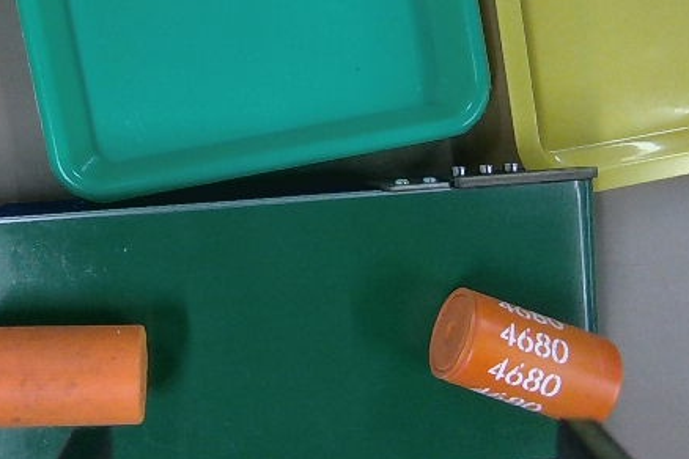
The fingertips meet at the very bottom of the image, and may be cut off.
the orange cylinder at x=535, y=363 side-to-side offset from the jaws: right by 0.109 m
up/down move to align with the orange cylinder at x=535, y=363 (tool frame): down by 0.050 m
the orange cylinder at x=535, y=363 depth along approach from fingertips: 0.177 m
